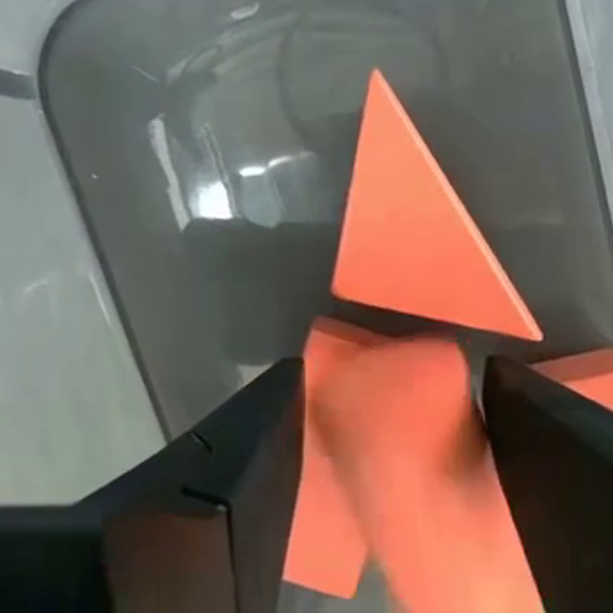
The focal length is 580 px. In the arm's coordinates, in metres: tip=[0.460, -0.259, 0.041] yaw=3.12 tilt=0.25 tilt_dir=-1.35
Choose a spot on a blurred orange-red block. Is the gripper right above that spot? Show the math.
Blurred orange-red block: at (402, 491)
Spot straight below the gripper: (408, 387)
Offset right in the image ≈ -0.001 m
Offset up in the image ≈ -0.019 m
Image right, in the arm's axes = (cos(yaw), sin(yaw)) = (cos(3.12), sin(3.12)) = (-1.000, 0.022)
Image up, in the arm's axes = (-sin(yaw), cos(yaw)) = (-0.022, -1.000)
Move = offset right × image right + offset up × image up = -0.001 × (-1.000, 0.022) + (-0.019) × (-0.022, -1.000) = (0.001, 0.019) m
Goal = tip + move = (0.460, -0.259) + (0.001, 0.019) = (0.461, -0.240) m
Distance to move = √(0.001² + 0.019²) = 0.019 m
Lined up (within 0.02 m)? 0.019 < 0.02, so yes
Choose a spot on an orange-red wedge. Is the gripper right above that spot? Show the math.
Orange-red wedge: at (411, 221)
Spot straight below the gripper: (408, 387)
Offset right in the image ≈ 0.000 m
Offset up in the image ≈ 0.031 m
Image right, in the arm's axes = (cos(yaw), sin(yaw)) = (cos(3.12), sin(3.12)) = (-1.000, 0.022)
Image up, in the arm's axes = (-sin(yaw), cos(yaw)) = (-0.022, -1.000)
Move = offset right × image right + offset up × image up = 0.000 × (-1.000, 0.022) + 0.031 × (-0.022, -1.000) = (-0.001, -0.031) m
Goal = tip + move = (0.460, -0.259) + (-0.001, -0.031) = (0.459, -0.290) m
Distance to move = √((-0.001)² + (-0.031)²) = 0.031 m
Lined up (within 0.02 m)? 0.031 ≥ 0.02, so no
